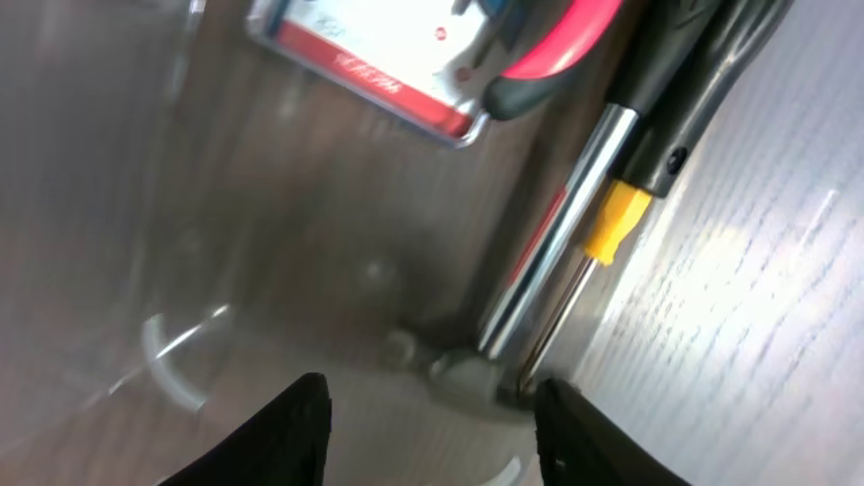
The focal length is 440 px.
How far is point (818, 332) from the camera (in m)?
0.143
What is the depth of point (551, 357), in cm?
15.4
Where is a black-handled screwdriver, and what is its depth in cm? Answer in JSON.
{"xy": [745, 22], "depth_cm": 10.9}
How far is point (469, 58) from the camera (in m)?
0.125
